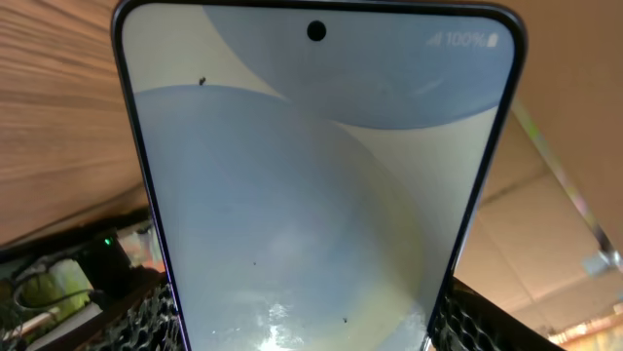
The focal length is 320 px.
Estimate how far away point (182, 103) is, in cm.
6.4
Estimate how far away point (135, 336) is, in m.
0.07
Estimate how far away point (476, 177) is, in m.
0.07
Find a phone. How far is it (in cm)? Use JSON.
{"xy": [318, 107], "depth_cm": 6.4}
